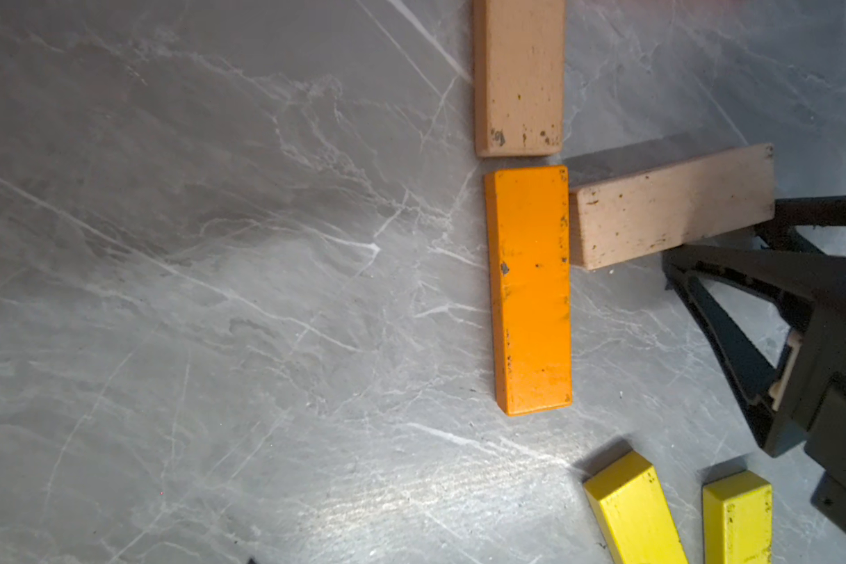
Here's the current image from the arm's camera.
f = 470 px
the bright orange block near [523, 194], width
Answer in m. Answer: Approx. 0.030m
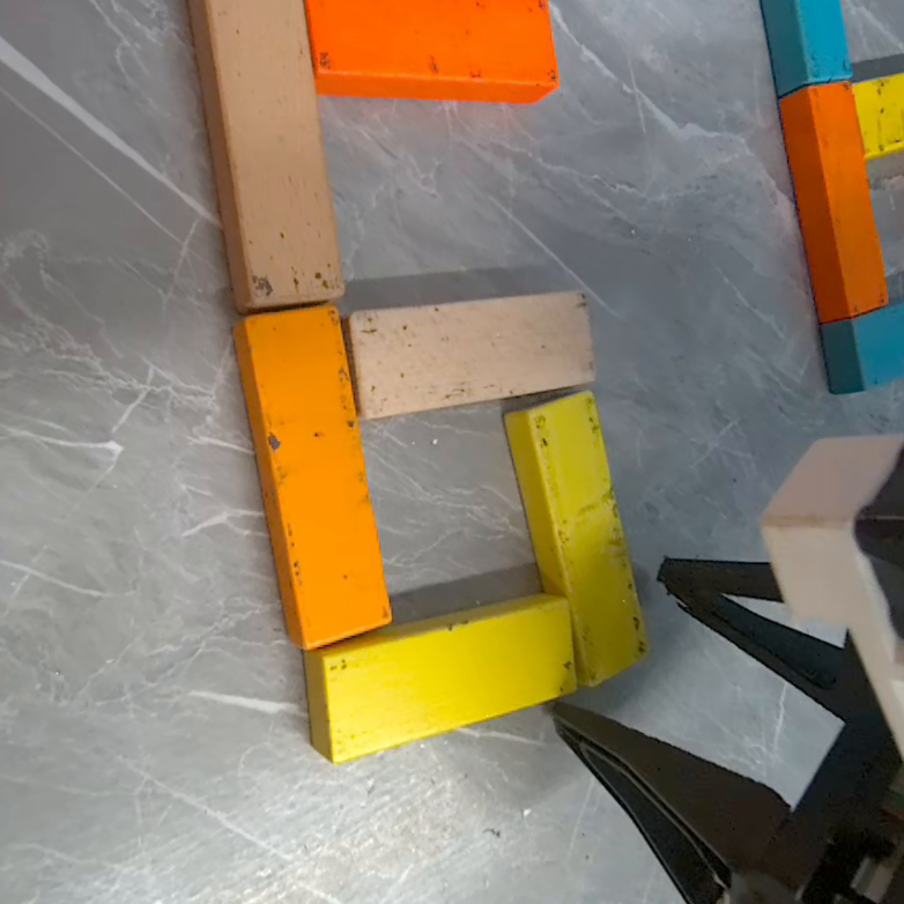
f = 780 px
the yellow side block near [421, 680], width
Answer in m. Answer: Approx. 0.032m
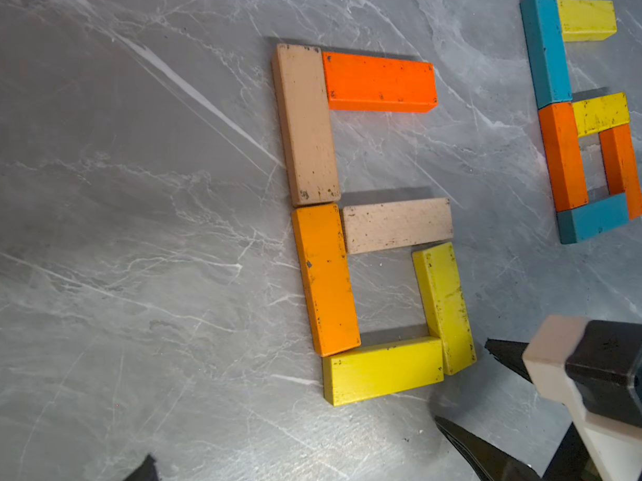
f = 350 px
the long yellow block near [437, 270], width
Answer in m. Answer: Approx. 0.032m
